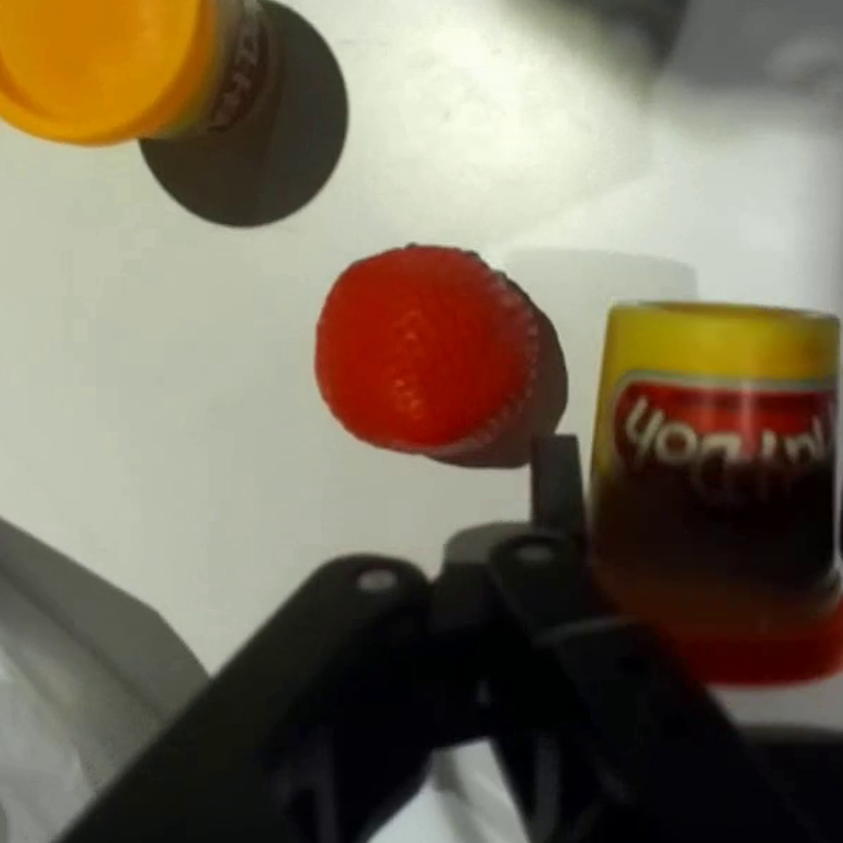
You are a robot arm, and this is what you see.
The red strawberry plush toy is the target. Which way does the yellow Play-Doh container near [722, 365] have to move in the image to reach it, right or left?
left
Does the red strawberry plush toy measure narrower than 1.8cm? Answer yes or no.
no
